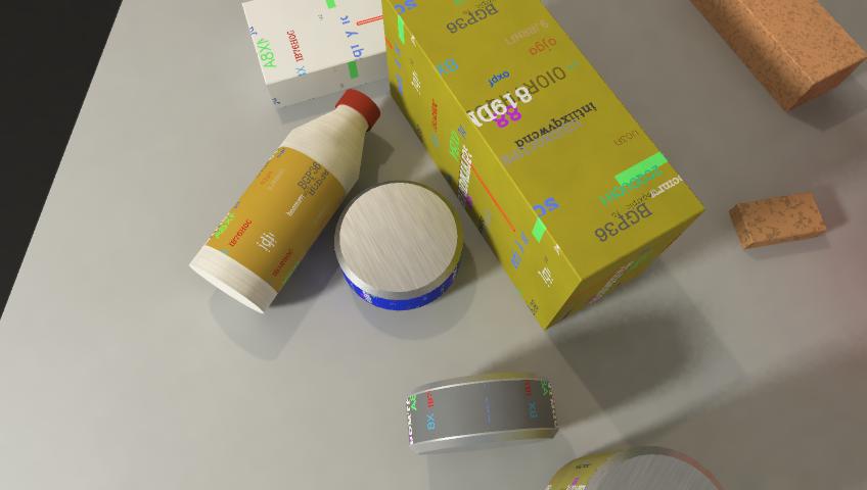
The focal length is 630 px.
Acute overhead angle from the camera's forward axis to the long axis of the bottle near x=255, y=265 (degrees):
29 degrees
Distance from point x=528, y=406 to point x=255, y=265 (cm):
18.3 cm
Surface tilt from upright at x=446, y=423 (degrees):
59 degrees
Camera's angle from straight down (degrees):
21 degrees
